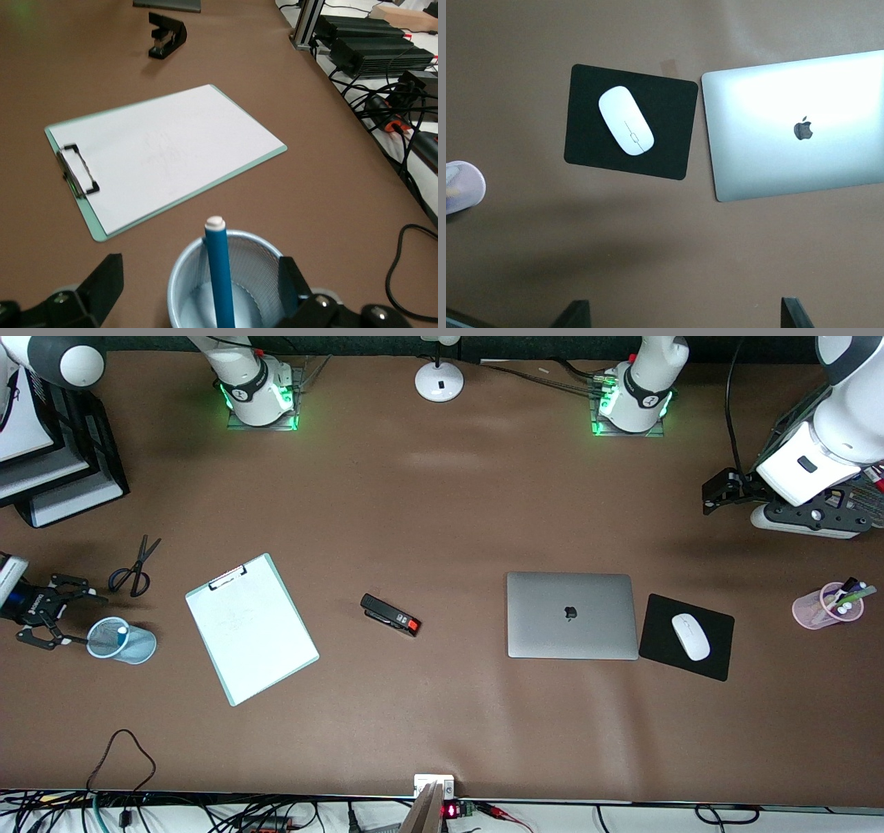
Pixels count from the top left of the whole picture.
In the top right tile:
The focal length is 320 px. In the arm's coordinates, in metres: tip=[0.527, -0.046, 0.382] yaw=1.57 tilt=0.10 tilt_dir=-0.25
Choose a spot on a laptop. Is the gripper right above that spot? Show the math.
Laptop: pixel (801, 126)
Where the gripper would land: (707, 179)
Error right in the picture ≈ 0.153 m
Error up in the picture ≈ 0.085 m
Picture right, in the arm's axes = (cos(yaw), sin(yaw)) = (cos(1.57), sin(1.57)) = (0.001, 1.000)
Picture up, in the arm's axes = (-sin(yaw), cos(yaw)) = (-1.000, 0.001)
Move = error right * picture right + error up * picture up = 0.153 * (0.001, 1.000) + 0.085 * (-1.000, 0.001) = (-0.085, 0.153) m
New position = tip + move = (0.527, -0.046) + (-0.085, 0.153) = (0.442, 0.107) m
Length of the move = sqrt((-0.085)^2 + 0.153^2) = 0.175 m
Lined up (within 0.02 m)? 0.175 >= 0.02, so no
